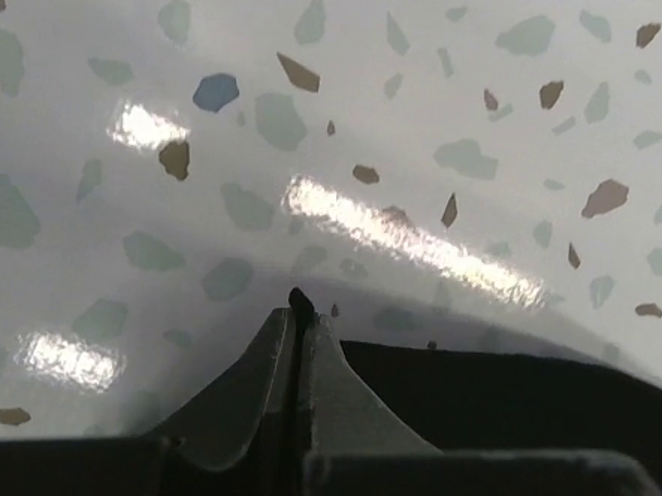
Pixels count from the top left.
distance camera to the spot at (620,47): 224 millimetres
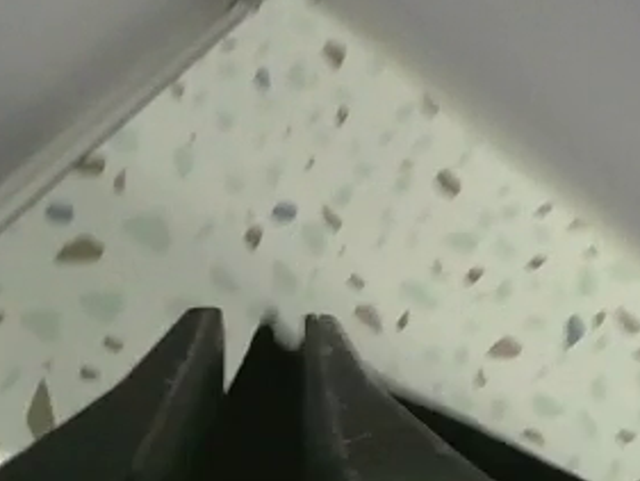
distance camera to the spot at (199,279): 505 millimetres
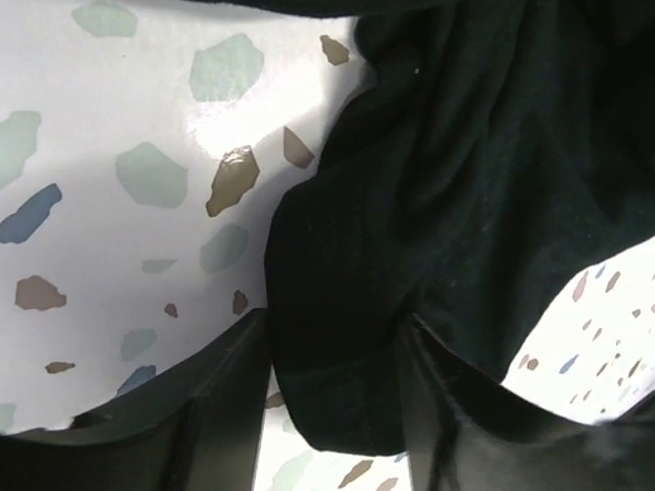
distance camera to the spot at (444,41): 123 millimetres
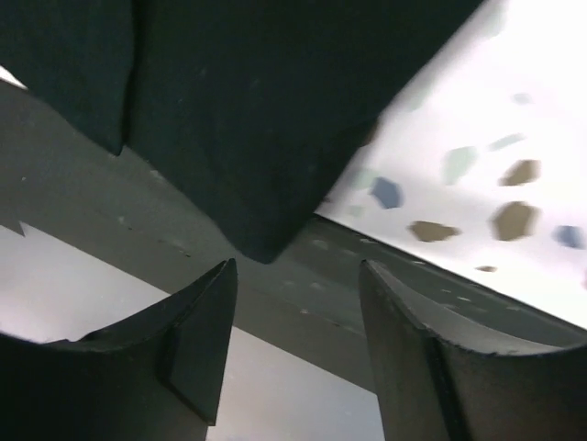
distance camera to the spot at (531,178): 129 millimetres
